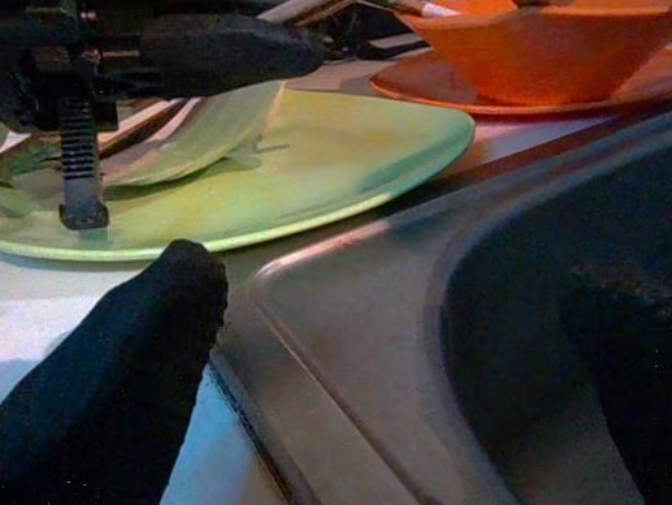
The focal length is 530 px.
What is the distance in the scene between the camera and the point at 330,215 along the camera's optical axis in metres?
0.184

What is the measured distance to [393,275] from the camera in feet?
0.558

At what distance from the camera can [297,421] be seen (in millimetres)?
118

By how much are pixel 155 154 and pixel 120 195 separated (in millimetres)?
33

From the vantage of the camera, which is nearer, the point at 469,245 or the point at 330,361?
the point at 330,361

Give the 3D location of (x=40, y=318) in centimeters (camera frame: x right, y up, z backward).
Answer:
(-9.3, -2.0, -17.0)

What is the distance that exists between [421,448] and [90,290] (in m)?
0.126

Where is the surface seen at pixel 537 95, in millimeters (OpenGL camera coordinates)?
(114, 89, -287)

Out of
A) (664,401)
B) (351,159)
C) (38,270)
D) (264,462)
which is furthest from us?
(351,159)

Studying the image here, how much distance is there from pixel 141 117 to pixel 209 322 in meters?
0.137

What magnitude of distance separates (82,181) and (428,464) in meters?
0.124

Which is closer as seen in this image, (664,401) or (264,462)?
(664,401)

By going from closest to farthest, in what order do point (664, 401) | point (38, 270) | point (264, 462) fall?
1. point (664, 401)
2. point (264, 462)
3. point (38, 270)

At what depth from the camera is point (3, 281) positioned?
0.194 m

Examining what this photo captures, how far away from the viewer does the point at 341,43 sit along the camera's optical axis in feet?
1.775

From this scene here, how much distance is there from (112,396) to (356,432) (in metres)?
0.062

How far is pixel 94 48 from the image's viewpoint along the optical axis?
14.0 cm

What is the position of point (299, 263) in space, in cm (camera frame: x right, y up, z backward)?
(-1.2, -0.4, -18.1)

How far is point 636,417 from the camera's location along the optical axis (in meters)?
0.077

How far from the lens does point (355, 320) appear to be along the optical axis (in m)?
0.150

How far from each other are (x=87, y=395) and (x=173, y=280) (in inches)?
1.01

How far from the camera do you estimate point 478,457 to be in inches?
4.33
